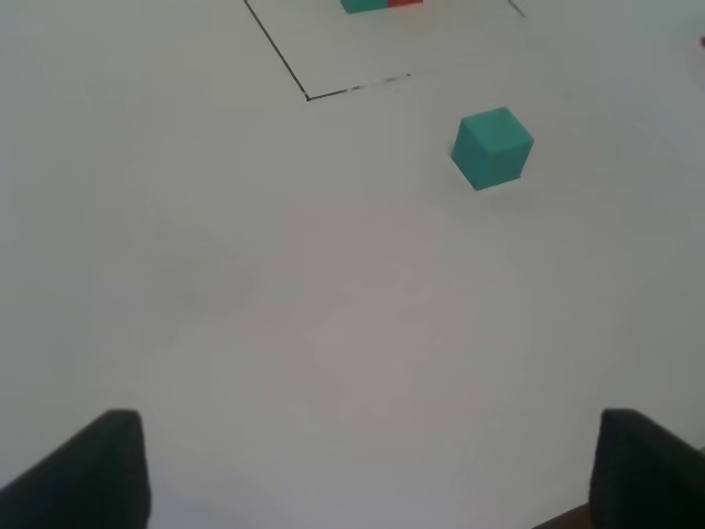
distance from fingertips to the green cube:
39 centimeters
